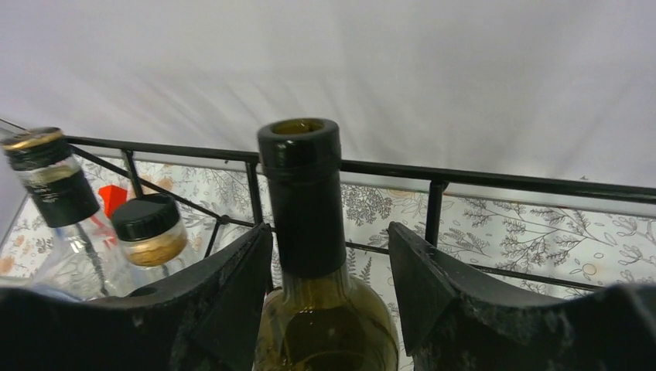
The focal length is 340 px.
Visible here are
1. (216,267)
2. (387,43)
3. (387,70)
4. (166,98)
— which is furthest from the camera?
(166,98)

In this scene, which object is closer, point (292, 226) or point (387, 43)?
point (292, 226)

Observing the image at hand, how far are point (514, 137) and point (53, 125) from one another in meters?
0.627

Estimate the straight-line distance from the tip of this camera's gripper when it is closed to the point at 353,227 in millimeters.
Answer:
198

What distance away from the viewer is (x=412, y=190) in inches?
13.33

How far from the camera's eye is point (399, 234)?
126mm

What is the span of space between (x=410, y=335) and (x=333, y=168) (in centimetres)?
6.0

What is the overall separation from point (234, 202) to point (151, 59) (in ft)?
0.616

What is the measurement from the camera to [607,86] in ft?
0.591

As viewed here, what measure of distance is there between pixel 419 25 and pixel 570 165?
0.190 meters

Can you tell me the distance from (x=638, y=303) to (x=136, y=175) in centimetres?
21.6

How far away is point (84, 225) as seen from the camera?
0.205m

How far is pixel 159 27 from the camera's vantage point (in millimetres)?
216

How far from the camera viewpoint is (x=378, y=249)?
328mm

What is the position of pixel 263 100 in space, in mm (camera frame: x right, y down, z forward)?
(-57, -75, 281)

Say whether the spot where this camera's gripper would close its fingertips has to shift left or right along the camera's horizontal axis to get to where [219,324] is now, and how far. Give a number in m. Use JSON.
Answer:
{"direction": "left", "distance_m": 0.027}

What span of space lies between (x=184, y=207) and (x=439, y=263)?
15.61 inches

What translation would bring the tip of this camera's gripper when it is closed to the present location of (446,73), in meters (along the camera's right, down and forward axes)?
(0.070, -0.087, 0.049)

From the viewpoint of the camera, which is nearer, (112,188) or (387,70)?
(387,70)

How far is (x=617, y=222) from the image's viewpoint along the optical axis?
27.3 cm

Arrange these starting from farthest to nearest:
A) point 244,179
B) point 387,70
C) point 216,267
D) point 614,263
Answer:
point 244,179 > point 614,263 > point 387,70 > point 216,267

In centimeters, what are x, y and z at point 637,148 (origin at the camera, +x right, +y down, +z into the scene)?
(20.9, -2.8, 22.5)

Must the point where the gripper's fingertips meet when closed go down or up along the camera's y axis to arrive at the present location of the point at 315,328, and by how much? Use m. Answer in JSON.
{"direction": "down", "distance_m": 0.037}

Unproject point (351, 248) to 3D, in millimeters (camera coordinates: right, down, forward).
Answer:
(21, 60, 338)

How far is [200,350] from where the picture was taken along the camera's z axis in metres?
0.071

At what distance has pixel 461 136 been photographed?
0.868ft
